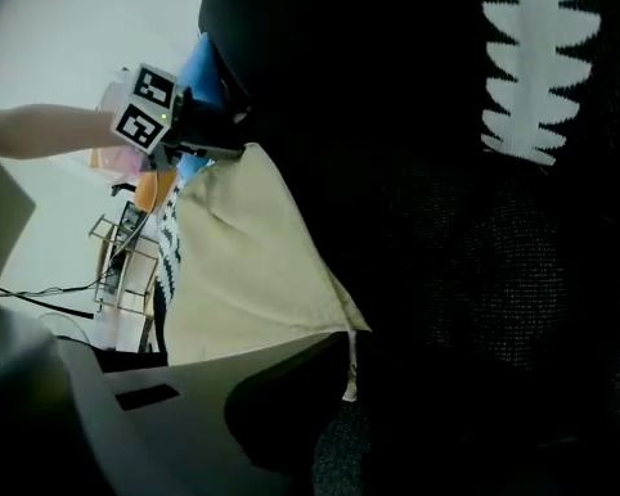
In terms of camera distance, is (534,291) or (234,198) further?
(234,198)

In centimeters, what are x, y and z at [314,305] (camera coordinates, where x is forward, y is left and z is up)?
(13.5, -0.2, -4.0)

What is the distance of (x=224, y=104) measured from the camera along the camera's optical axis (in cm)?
37.0

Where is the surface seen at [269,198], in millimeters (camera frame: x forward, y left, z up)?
(193, 41, 48)

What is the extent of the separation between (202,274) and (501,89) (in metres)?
0.28

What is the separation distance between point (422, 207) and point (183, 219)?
298mm

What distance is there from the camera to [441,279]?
0.08 meters

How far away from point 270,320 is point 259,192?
0.431 feet

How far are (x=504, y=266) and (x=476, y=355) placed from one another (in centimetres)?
5.0

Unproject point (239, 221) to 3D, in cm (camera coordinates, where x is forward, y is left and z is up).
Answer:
(20.9, 7.5, 2.7)

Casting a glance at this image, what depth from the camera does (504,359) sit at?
0.184 ft

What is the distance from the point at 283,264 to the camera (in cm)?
15.9

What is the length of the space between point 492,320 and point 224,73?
0.56m

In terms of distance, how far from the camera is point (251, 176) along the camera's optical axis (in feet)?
0.76

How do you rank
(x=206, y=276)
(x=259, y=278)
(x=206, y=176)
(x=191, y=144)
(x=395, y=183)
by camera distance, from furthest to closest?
(x=206, y=176)
(x=191, y=144)
(x=206, y=276)
(x=259, y=278)
(x=395, y=183)

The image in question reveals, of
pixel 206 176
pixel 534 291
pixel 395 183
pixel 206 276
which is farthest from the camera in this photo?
pixel 206 176

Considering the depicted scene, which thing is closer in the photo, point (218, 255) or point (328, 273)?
point (328, 273)

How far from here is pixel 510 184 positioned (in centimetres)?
6.4

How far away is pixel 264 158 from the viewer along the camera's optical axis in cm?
22.9

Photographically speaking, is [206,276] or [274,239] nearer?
[274,239]

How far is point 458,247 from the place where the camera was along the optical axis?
8.1 centimetres

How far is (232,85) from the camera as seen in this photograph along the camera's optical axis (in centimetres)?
36.4

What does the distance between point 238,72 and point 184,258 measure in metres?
0.33
